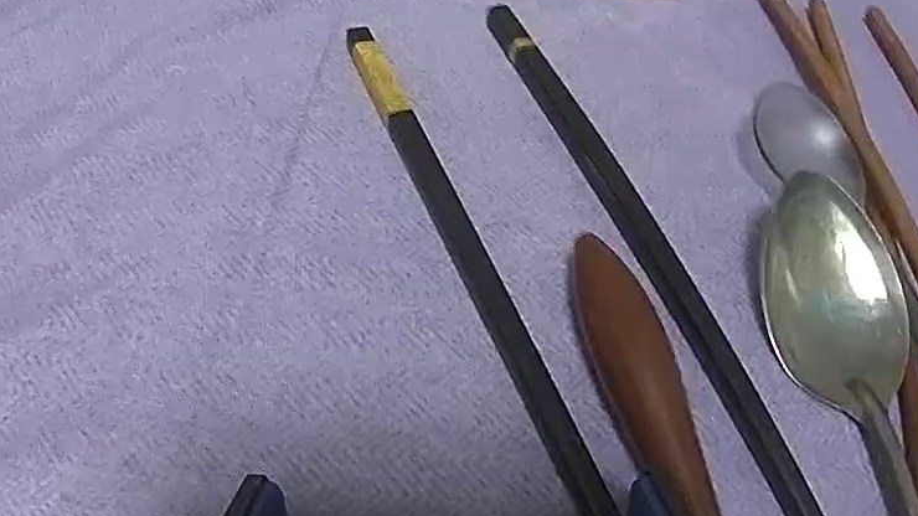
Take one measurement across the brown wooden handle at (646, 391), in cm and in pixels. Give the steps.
Physical size ≈ 1.6 cm
Edge pixels: (605, 406), (681, 379)
Apparent size = √((681 - 605)² + (406 - 379)²) = 81 px
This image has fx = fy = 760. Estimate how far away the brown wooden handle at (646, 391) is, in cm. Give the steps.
Distance = focal length × physical size / apparent size = 760 × 1.6 / 81 = 15.0 cm
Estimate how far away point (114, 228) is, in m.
0.159
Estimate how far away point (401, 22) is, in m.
0.215
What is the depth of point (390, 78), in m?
0.194
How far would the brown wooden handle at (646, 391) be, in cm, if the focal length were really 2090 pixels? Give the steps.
Distance = focal length × physical size / apparent size = 2090 × 1.6 / 81 = 41.3 cm
